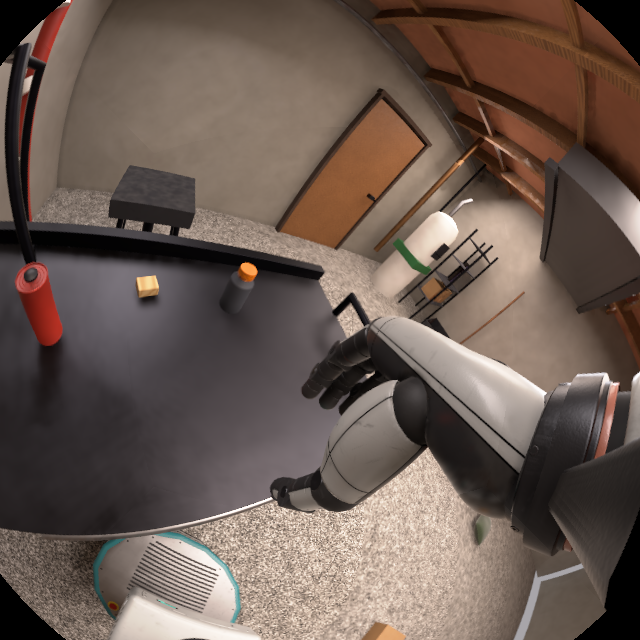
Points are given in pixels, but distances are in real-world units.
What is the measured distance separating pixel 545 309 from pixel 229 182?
16.121ft

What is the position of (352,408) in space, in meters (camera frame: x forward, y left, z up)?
(0.109, -0.015, -0.041)

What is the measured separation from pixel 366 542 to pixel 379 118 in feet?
13.26

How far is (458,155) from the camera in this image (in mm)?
2987

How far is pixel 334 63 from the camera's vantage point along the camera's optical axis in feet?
4.90

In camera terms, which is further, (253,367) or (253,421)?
(253,367)

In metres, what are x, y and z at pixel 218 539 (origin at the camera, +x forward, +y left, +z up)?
(0.833, 0.524, -1.133)

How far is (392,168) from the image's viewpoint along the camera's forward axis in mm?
2850

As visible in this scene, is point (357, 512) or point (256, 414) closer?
point (256, 414)

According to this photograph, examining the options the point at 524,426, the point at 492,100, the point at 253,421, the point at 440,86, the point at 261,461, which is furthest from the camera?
the point at 440,86

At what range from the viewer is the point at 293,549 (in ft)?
3.24

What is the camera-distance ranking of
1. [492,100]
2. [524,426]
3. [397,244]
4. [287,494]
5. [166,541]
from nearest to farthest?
[524,426]
[287,494]
[166,541]
[492,100]
[397,244]

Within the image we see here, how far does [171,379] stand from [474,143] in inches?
172.69

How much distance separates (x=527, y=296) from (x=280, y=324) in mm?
4295

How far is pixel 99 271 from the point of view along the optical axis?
0.43m

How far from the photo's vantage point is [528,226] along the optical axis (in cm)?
296.7

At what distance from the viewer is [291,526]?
3.579 ft

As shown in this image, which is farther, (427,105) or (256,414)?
(427,105)

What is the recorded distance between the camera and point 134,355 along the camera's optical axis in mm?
404

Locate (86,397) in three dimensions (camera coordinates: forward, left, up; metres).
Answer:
(0.290, 0.428, -0.142)

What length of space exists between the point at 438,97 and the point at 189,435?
3.97 m

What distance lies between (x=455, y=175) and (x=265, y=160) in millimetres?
3290

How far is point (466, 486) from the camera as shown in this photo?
6.0 cm
